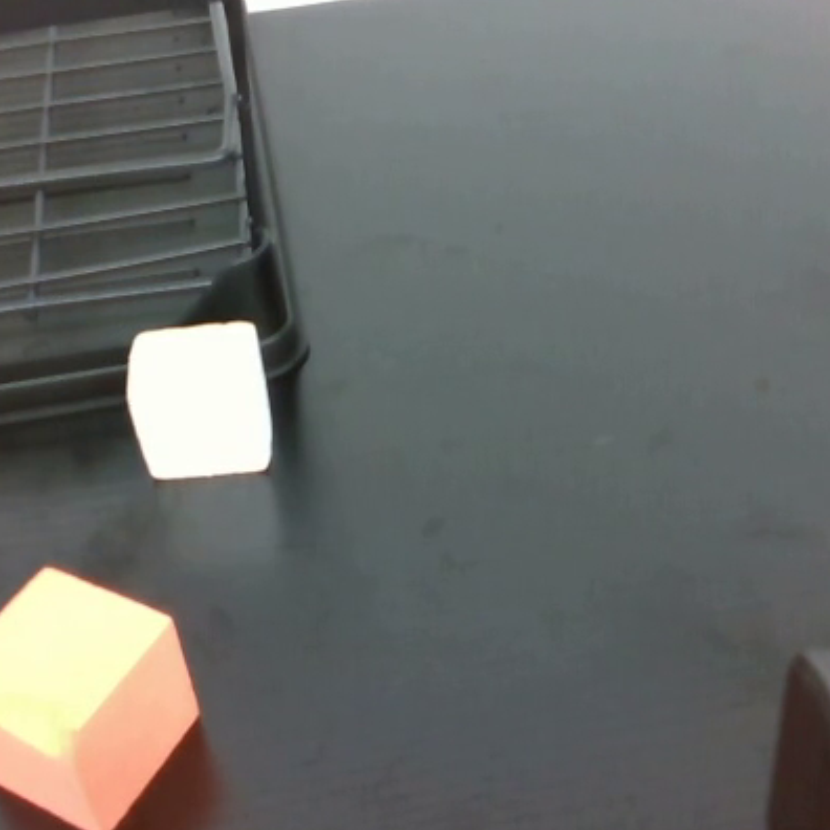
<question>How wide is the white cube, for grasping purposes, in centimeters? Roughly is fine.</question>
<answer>4</answer>
